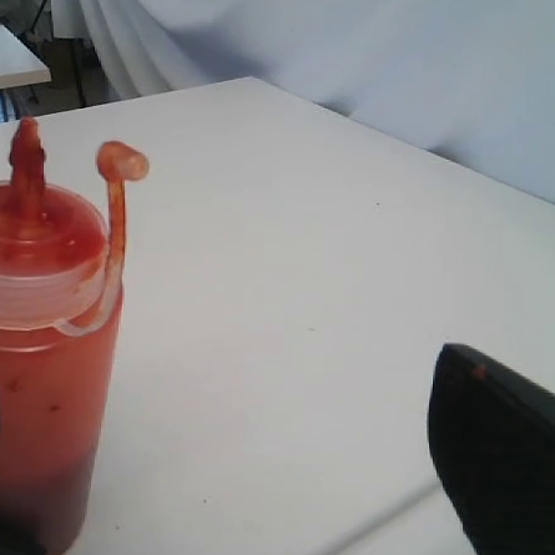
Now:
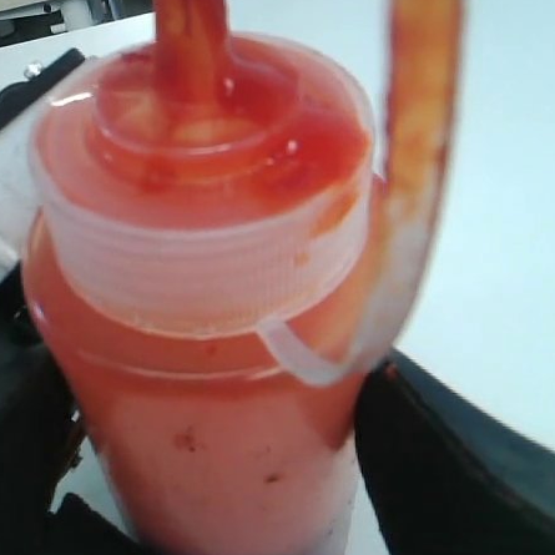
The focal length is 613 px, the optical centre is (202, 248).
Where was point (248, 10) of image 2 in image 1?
hidden
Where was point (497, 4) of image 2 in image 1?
[215, 139]
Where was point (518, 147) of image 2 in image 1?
[219, 242]
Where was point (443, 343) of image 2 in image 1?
[160, 378]
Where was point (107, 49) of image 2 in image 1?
out of view
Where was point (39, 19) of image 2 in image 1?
out of view
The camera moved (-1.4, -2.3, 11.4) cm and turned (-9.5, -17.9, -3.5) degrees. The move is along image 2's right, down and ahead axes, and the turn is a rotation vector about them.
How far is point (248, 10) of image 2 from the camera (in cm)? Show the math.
In image 1: hidden, so can't triangulate
Depth by eye: about 64.3 cm
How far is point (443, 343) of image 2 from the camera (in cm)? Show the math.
In image 1: (160, 378)
Lens distortion: small
Corrected for the turn = (160, 378) rotated by (9.5, 17.9, 3.5) degrees = (349, 279)
Shift in x = 349 - 443 = -94 px
Pixels from centre = 349 - 202 = 147 px
Depth = (focal length * move right - pixels from centre * move ahead) / shift = (613 * (-1.4) - 147 * 11.4) / (-94) = (-858.2 - 1675.8) / (-94) = -2534 / (-94) = 27.0 cm
